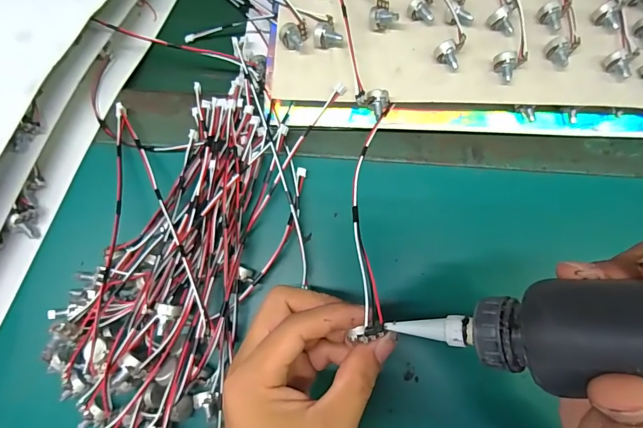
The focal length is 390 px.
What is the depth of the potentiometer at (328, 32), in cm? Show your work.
Edges: (328, 15), (328, 48)
Real size ~ 2.5 cm
Apparent size = 48 - 15 = 33 px
Depth = focal length * real size / apparent size = 390 * 2.5 / 33 = 29.5 cm
